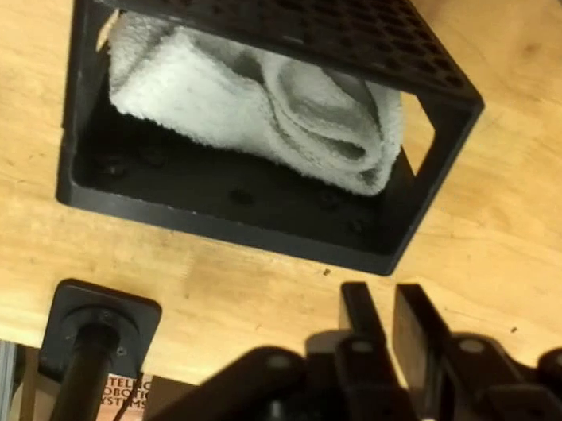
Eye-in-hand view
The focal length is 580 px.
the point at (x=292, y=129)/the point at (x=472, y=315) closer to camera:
point at (x=292, y=129)
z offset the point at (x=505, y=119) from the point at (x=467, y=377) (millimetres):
237
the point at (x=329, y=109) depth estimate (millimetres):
235
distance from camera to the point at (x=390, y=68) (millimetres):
198
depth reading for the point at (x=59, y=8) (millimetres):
304
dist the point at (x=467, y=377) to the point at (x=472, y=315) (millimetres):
345
